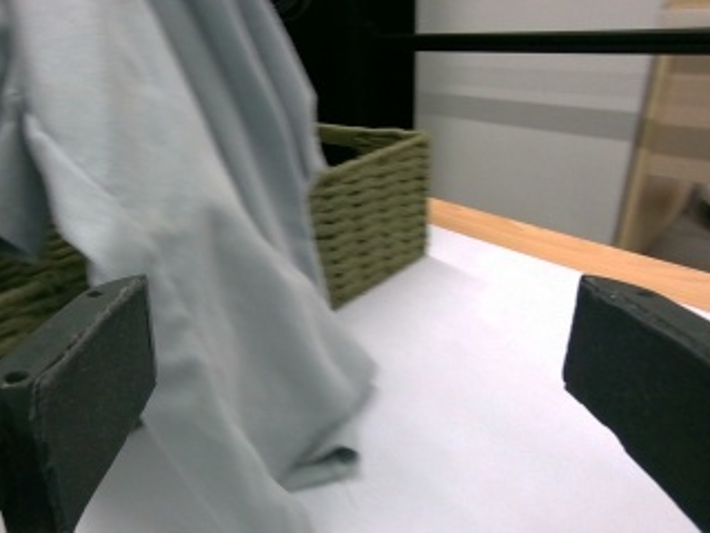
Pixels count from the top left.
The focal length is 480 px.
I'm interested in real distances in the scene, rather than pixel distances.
The direct distance between pixel (577,158) and pixel (573,112) works out to 0.133 m.
Pixel (373,347) lies at a distance from pixel (371,287) of about 0.078 m.
In this photo, of pixel (371,287) and pixel (573,112), the more distant one is pixel (573,112).
The nearer to the camera, of pixel (249,416) and pixel (544,243), is pixel (249,416).
The camera is separated from pixel (373,347) by 0.360 m.
The straight-line distance between pixel (544,243) and pixel (249,416) is 0.370 m.
Pixel (325,425) and pixel (577,158) differ in depth, and the closer of them is pixel (325,425).
